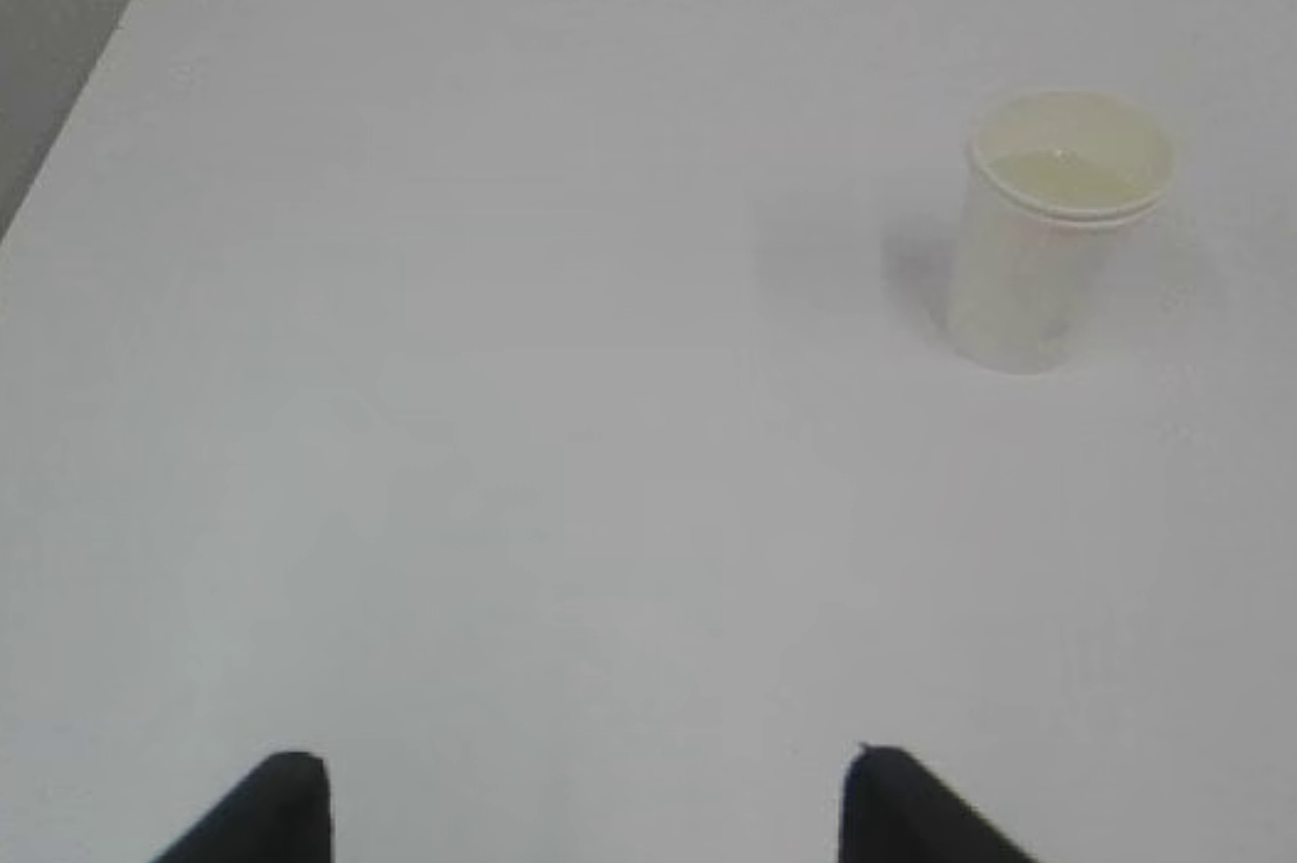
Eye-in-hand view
the cup measured width = 5.4 centimetres
viewer distance to the cup = 42.4 centimetres
